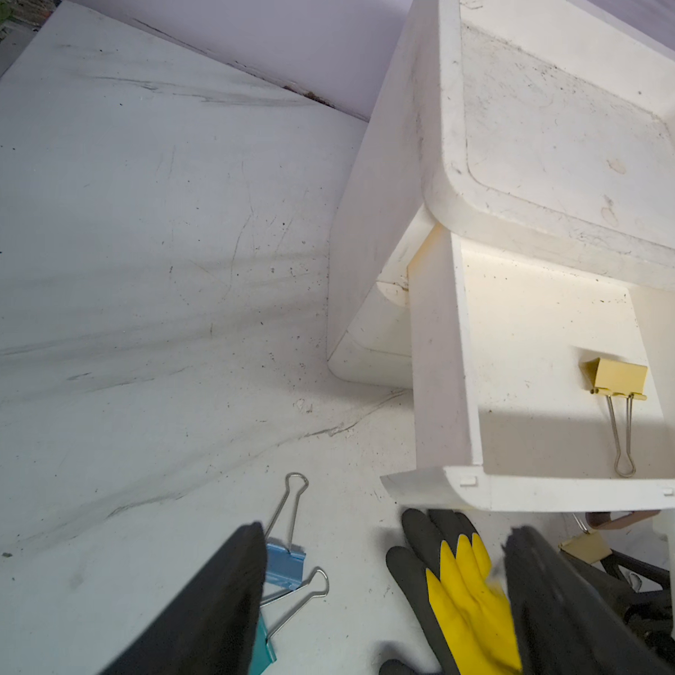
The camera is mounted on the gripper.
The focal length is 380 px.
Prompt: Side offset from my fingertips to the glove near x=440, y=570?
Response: 4 centimetres right

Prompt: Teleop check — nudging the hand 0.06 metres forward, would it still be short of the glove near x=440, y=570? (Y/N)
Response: Y

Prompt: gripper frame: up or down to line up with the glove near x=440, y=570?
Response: down

